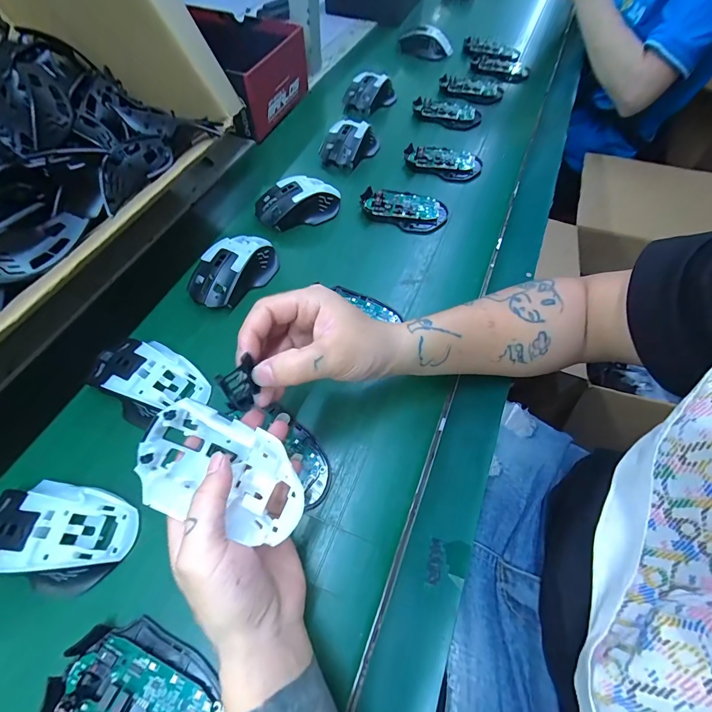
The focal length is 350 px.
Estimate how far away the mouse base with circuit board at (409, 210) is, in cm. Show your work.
Edge pixels: (359, 200), (447, 221)
Physical span: about 12.0 cm
Apparent span = sqrt((447 - 359)^2 + (221 - 200)^2) = 90 px
Depth = focal length * physical span / apparent span = 350 * 12.0 / 90 = 46.7 cm
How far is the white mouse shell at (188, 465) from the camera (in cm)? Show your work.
Edge pixels: (138, 445), (303, 513)
Physical span: about 11.6 cm
Apparent span = sqrt((303 - 138)^2 + (513 - 445)^2) = 178 px
Depth = focal length * physical span / apparent span = 350 * 11.6 / 178 = 22.8 cm
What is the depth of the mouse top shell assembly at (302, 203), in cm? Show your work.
Edge pixels: (254, 209), (340, 195)
Physical span: about 11.4 cm
Apparent span = sqrt((340 - 254)^2 + (209 - 195)^2) = 87 px
Depth = focal length * physical span / apparent span = 350 * 11.4 / 87 = 45.9 cm
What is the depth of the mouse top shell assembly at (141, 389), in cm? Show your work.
Edge pixels: (87, 379), (210, 393)
Physical span: about 11.6 cm
Apparent span = sqrt((210 - 87)^2 + (393 - 379)^2) = 124 px
Depth = focal length * physical span / apparent span = 350 * 11.6 / 124 = 32.7 cm
